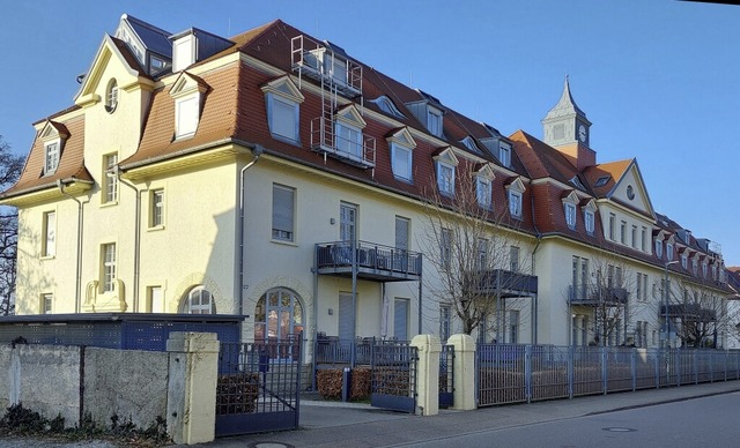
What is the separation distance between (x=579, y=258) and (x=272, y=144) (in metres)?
23.3

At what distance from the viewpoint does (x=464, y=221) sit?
25891 millimetres

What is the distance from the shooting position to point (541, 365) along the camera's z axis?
2048 centimetres

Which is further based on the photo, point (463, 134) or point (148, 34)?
point (463, 134)

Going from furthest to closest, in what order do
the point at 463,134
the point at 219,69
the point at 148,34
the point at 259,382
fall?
the point at 463,134, the point at 148,34, the point at 219,69, the point at 259,382

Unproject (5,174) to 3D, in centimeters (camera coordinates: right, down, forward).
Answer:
(-1926, -259, 4053)

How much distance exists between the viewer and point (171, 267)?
936 inches

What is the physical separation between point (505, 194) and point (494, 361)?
17.5m

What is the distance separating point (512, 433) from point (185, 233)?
514 inches

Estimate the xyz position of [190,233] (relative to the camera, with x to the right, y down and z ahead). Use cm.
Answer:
(-548, 30, 2339)

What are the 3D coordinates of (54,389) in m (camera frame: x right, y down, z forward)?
(-5.45, 2.87, 13.27)

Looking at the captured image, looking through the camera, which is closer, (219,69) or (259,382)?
(259,382)

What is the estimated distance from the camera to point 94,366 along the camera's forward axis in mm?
12609

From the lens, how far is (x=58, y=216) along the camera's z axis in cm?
2861

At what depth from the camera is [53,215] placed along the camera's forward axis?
95.9 feet

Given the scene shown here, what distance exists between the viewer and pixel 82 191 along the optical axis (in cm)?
2739

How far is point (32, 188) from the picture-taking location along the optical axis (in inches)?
1133

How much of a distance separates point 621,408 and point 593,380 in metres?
3.45

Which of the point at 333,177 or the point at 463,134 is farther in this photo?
the point at 463,134

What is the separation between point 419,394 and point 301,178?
9.92 metres

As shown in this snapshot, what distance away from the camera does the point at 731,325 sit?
214 feet

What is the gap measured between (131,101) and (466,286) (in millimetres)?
12820

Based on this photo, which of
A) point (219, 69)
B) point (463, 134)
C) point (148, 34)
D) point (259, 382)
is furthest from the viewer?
point (463, 134)
